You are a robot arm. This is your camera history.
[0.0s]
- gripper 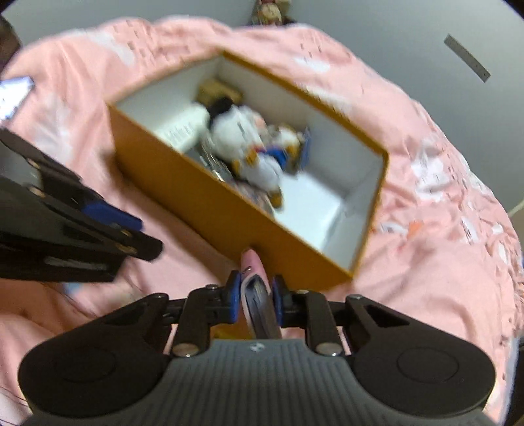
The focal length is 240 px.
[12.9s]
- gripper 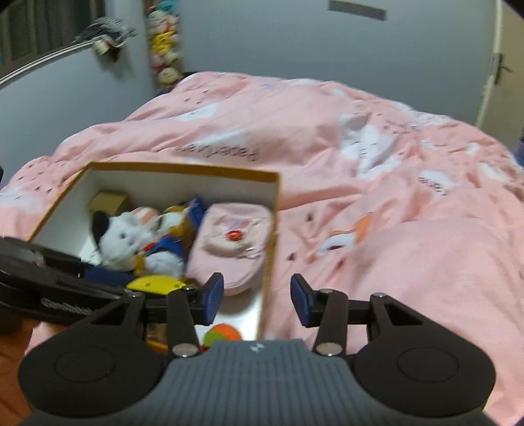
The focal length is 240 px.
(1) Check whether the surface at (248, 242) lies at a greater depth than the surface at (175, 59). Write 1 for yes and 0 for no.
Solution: 0
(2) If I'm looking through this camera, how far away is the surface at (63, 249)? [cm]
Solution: 27
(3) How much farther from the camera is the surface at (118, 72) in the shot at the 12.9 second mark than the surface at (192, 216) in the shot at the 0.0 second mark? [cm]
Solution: 109
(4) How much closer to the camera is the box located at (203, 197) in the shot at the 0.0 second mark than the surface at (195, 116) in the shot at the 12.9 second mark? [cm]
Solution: 34
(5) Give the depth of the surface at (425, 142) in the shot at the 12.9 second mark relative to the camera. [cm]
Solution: 57
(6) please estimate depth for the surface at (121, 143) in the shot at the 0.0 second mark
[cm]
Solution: 24
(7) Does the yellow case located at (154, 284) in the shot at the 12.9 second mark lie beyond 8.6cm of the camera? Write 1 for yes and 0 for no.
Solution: 1
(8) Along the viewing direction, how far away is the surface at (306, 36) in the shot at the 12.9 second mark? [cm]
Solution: 138
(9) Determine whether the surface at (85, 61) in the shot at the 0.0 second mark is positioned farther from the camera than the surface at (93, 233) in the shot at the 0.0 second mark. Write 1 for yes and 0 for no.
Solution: 1
